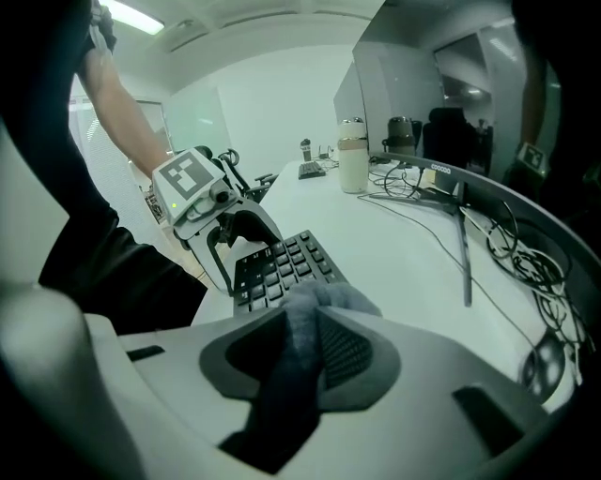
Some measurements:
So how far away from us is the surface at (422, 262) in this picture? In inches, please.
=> Close to 6.4 in.
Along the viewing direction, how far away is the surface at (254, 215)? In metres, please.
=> Around 0.220 m.
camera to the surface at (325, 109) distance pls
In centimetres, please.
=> 162.2 cm or so.
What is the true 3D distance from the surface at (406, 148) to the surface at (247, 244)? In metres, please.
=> Estimated: 0.493 m.
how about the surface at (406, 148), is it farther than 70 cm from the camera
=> no
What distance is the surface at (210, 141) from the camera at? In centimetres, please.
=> The surface at (210, 141) sits about 179.6 cm away.
